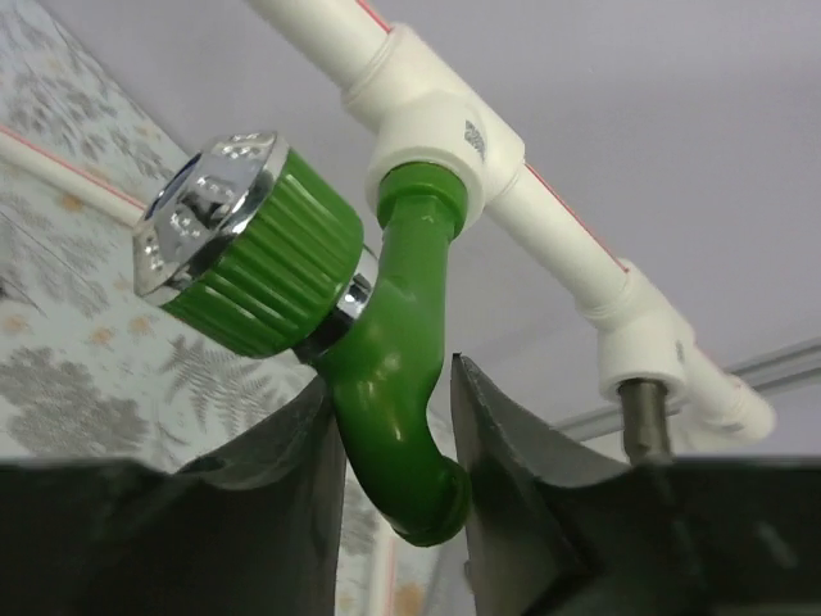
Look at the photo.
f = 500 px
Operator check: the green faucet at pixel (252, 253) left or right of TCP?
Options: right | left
left
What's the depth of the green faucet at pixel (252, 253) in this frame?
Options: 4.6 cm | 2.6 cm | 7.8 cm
7.8 cm
